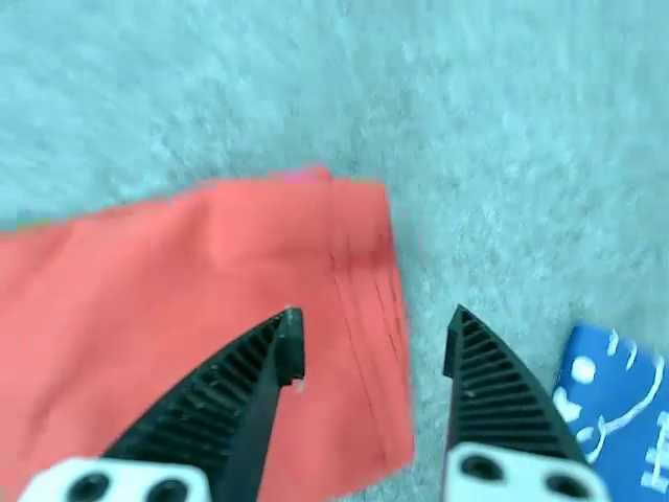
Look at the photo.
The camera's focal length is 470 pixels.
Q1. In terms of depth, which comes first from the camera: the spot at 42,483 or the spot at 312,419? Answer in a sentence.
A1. Of the spot at 312,419 and the spot at 42,483, the one nearer the lens is the spot at 42,483.

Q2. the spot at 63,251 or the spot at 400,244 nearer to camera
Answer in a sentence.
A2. In the depth comparison of the spot at 63,251 and the spot at 400,244, the closer one is the spot at 63,251.

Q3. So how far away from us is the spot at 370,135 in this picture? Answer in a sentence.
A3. In this image, the depth of the spot at 370,135 is roughly 26.3 centimetres.

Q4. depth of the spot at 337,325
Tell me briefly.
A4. The spot at 337,325 is at a depth of 24.1 centimetres.

